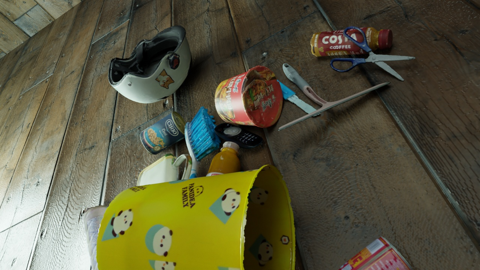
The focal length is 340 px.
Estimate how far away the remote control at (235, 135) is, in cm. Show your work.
Edge pixels: (216, 126), (259, 145)
Actual size across the view ≈ 11.0 cm
Apparent size = √((259 - 216)² + (145 - 126)²) = 47 px
Distance = focal length × actual size / apparent size = 340 × 11.0 / 47 = 79.6 cm
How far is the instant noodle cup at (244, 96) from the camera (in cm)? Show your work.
Edge pixels: (214, 97), (283, 97)
Actual size across the view ≈ 15.9 cm
Apparent size = 283 - 214 = 69 px
Distance = focal length × actual size / apparent size = 340 × 15.9 / 69 = 78.3 cm
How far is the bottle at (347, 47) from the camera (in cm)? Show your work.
Edge pixels: (311, 46), (393, 37)
Actual size across the view ≈ 18.7 cm
Apparent size = √((393 - 311)² + (46 - 37)²) = 82 px
Distance = focal length × actual size / apparent size = 340 × 18.7 / 82 = 77.5 cm
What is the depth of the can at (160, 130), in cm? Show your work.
Edge pixels: (144, 146), (184, 120)
Actual size across the view ≈ 12.9 cm
Apparent size = √((184 - 144)² + (146 - 120)²) = 48 px
Distance = focal length × actual size / apparent size = 340 × 12.9 / 48 = 91.4 cm
